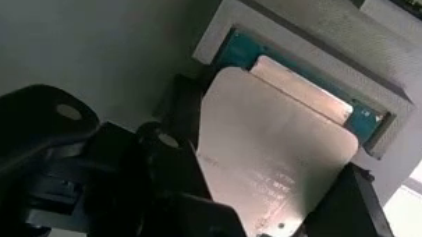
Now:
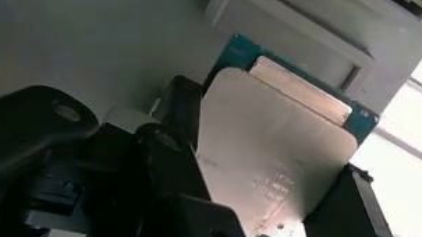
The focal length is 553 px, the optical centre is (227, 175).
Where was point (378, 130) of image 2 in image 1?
[411, 183]
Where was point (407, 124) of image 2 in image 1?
out of view
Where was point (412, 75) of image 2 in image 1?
out of view
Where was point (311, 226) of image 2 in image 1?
on the gripper
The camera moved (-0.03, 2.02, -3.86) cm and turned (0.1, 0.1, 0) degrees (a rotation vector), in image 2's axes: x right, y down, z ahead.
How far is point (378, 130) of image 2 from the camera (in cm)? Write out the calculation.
Same point in image 1: (411, 183)
Lens distortion: small
Without the rotation = (411, 183) rotated by (-0.1, -0.1, 0) degrees = (410, 184)
Parallax in y = 184 - 130 = 54 px
Pixels from centre = 184 - 175 = 9 px
Depth = (focal length * move down - pixels from centre * move ahead) / parallax = (553 * 2.02 - 9 * (-3.86)) / 54 = (1117.06 - (-34.74)) / 54 = 1151.8 / 54 = 21.3 cm
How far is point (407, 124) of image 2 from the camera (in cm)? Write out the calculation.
Same point in image 1: out of view, so can't triangulate
Depth by eye: about 21.2 cm
